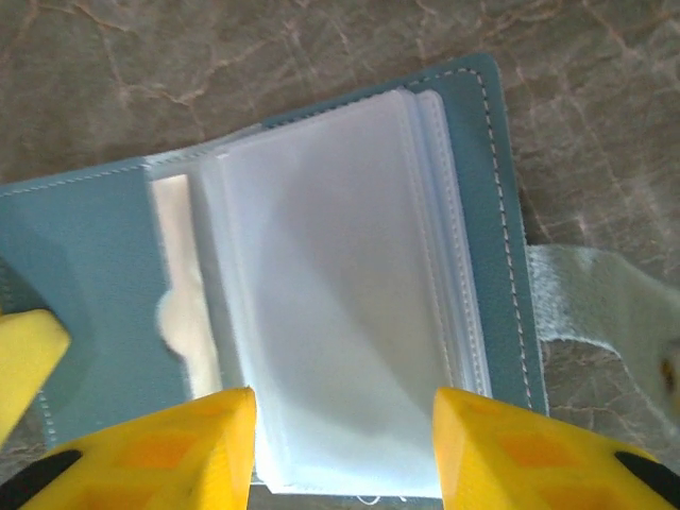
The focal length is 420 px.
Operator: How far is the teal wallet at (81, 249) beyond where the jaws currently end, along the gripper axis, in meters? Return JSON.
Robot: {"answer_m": 0.051}
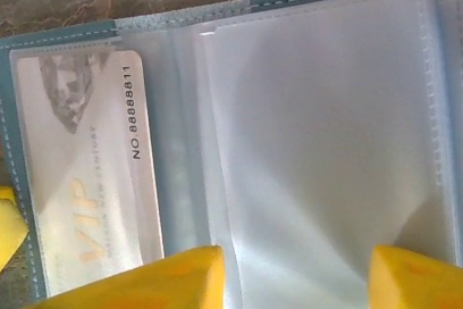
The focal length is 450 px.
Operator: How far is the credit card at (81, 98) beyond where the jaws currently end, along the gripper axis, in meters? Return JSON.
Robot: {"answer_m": 0.044}
